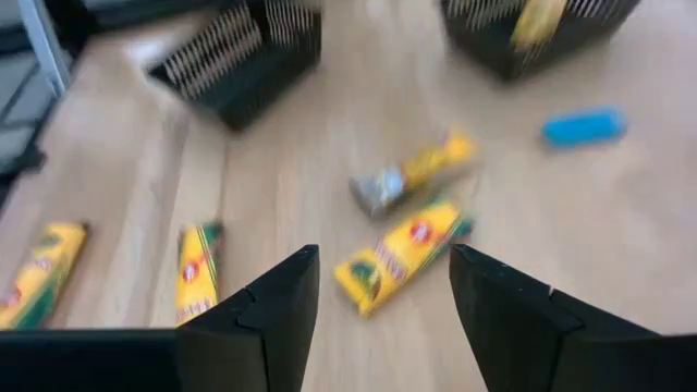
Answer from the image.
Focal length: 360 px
[request] Teleop here — fingers closer to the yellow crayon box at x=27, y=304 or the blue eraser at x=596, y=125? Reply in plain English.
[reply] Of the two candidates, the yellow crayon box at x=27, y=304 and the blue eraser at x=596, y=125, the one nearest the TCP is the blue eraser.
